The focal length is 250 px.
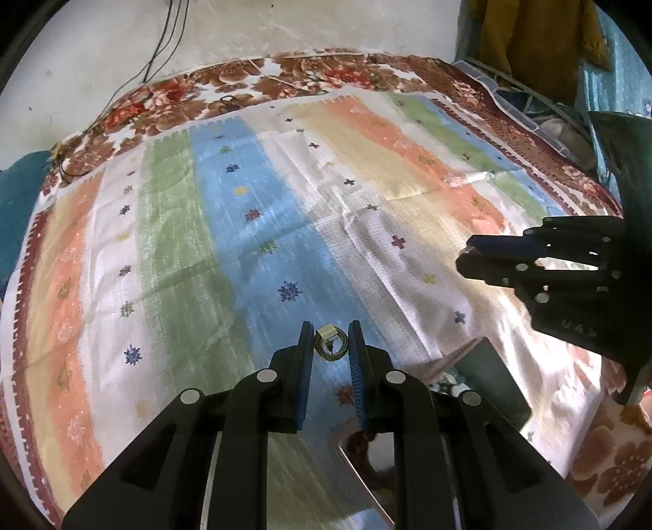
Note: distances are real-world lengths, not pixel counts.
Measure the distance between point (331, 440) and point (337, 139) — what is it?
445 mm

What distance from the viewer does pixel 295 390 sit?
7.4 centimetres

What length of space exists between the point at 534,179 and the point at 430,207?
444 mm

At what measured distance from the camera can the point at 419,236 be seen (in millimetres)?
296

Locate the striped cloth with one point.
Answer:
[542,338]

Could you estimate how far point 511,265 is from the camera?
116 millimetres

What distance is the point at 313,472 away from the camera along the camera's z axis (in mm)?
154

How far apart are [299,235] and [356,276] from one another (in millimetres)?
81

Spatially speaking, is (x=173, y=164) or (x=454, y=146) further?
(x=454, y=146)

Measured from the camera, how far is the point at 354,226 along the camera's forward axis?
0.294m

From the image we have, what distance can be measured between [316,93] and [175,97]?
411mm

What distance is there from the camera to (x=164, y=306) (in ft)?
0.734

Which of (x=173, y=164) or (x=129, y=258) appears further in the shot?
(x=173, y=164)

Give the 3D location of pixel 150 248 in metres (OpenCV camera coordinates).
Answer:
(-0.229, -0.026, 0.258)

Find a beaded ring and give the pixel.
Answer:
[327,346]

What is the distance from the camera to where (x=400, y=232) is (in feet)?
0.970

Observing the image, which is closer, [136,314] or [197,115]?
[136,314]

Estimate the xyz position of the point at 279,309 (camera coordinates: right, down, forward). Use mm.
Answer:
(-49, 39, 238)

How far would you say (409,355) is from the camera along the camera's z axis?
0.718 feet
